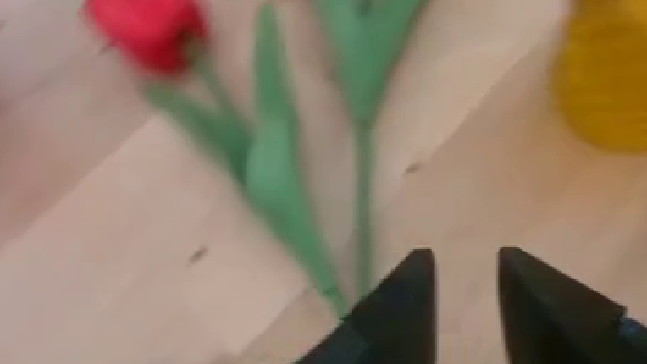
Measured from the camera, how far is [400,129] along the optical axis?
0.720ft

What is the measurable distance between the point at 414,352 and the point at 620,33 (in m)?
0.126

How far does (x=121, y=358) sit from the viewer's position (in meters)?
0.206

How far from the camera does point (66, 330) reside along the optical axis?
212 millimetres

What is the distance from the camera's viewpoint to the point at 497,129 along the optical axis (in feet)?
0.701

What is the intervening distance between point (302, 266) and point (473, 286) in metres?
0.063

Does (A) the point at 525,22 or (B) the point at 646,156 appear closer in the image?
(B) the point at 646,156

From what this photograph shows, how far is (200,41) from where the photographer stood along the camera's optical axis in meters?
0.232

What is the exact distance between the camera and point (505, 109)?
216 mm

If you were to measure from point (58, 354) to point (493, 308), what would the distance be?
0.510 ft

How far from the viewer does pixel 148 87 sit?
24.2cm

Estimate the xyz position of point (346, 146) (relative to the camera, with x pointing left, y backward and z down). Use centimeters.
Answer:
(-1.0, -22.0, -1.4)

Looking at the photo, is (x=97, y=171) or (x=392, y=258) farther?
(x=97, y=171)

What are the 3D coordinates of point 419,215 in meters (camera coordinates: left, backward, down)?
(-0.037, -0.207, 0.013)

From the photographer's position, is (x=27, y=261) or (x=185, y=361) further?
(x=27, y=261)

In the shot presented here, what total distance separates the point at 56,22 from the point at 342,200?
0.152 m

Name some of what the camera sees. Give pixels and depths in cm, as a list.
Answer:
- green stem (361,195): 21.3 cm
- red tulip (148,16): 22.4 cm

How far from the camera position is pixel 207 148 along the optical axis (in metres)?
0.229
